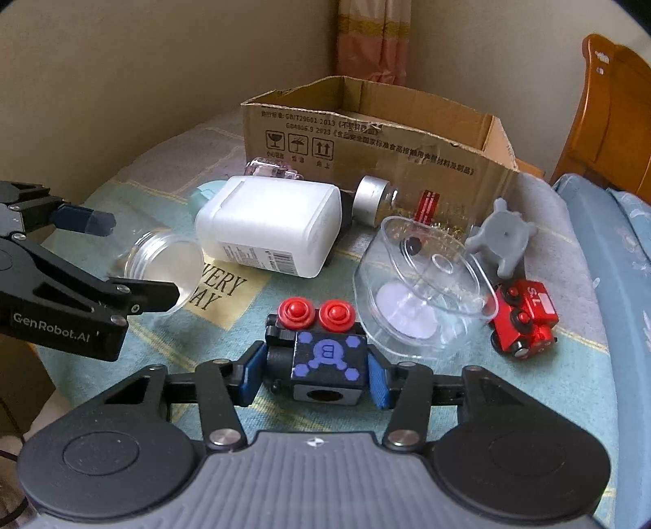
Need depth of the surface at (246, 314) from the camera. Use inches. Roughly is fine. Use a full sentence.
In this image, the depth of the surface at (246, 314) is roughly 7 inches.

Next: the surface at (179, 311) or the surface at (344, 177), which is closer to the camera? Use a full sentence.
Out of the surface at (179, 311) and the surface at (344, 177), closest to the camera is the surface at (179, 311).

More than 8 inches between the camera and the surface at (244, 363)? Answer yes or no.
no

Say which is nearer to the lens: the surface at (489, 283) or the surface at (404, 154). Use a full sentence.
Of the surface at (489, 283) and the surface at (404, 154), the lower depth value goes to the surface at (489, 283).

Estimate the camera's range to the surface at (256, 114). Use inches. Roughly is fine. Use a full sentence.
From the viewpoint of this photo, the surface at (256, 114) is 10 inches away.

Tell me the distance between the surface at (246, 314) and the surface at (404, 154). Use inches. Roughly is fine. Use a full sentence.
The vector from the surface at (246, 314) to the surface at (404, 154) has a length of 7 inches.

Taking depth into account, what's the distance between the surface at (244, 363) and the surface at (179, 311)? Use inches. Roughly is fine. Use a full sentence.
Measured point to point, the surface at (244, 363) and the surface at (179, 311) are 4 inches apart.

Compute the norm of the vector from the surface at (344, 177) to the surface at (489, 283). Use inches. Roughly is fine. Use a full sentence.
The direct distance between the surface at (344, 177) and the surface at (489, 283) works out to 6 inches.

